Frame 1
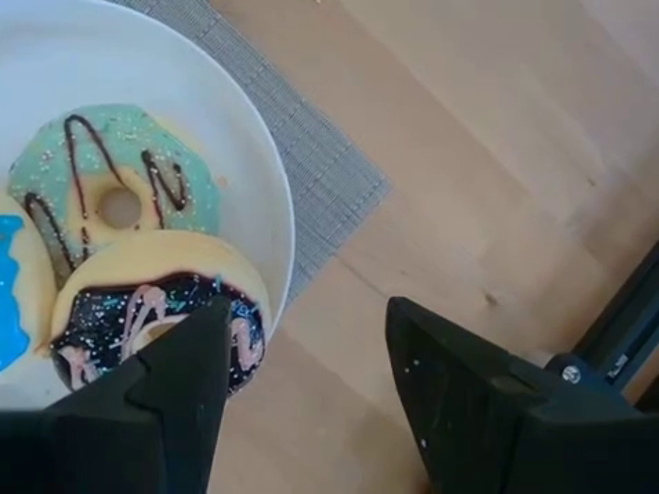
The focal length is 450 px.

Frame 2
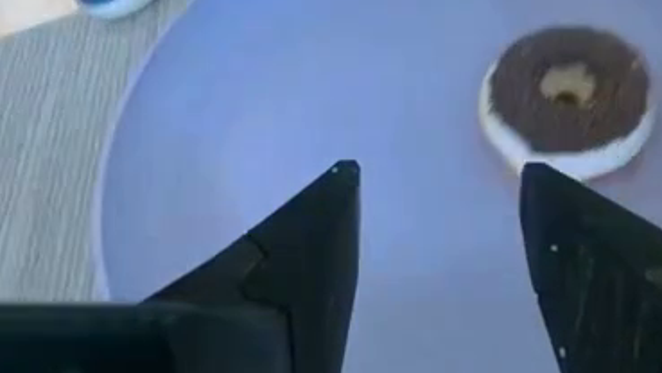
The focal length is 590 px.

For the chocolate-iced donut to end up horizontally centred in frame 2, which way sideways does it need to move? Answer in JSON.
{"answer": "left"}
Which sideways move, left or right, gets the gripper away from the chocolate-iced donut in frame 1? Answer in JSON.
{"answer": "right"}
